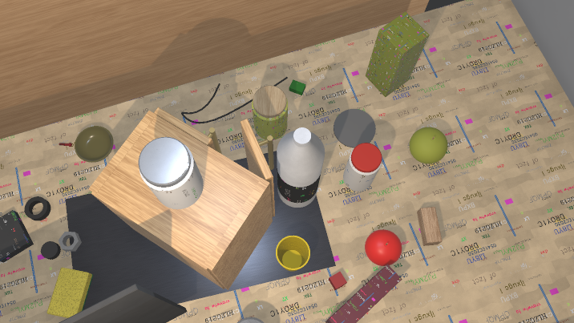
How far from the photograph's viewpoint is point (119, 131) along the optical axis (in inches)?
49.16

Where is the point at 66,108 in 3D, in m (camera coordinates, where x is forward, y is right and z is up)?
(1.703, -0.709, 0.171)

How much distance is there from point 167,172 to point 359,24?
48.71 inches

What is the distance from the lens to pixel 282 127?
1.20 meters

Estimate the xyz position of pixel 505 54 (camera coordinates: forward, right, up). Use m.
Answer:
(1.325, 0.526, 0.257)

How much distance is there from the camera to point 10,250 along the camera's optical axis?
1.13 metres

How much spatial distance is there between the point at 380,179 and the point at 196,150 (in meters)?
0.47

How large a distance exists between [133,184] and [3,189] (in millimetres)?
480

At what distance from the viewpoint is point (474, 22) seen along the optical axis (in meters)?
1.36

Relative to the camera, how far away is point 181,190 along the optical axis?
2.652ft

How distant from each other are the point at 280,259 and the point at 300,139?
323 mm

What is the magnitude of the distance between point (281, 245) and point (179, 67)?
84.0 cm

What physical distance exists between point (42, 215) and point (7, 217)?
7.3 cm

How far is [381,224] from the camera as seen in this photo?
118.1 cm

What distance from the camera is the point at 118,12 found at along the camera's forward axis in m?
1.37

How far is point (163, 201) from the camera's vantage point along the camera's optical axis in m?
0.86

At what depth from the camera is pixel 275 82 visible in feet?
4.25

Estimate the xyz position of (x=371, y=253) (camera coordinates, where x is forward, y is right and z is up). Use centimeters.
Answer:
(110.6, 17.1, -18.7)
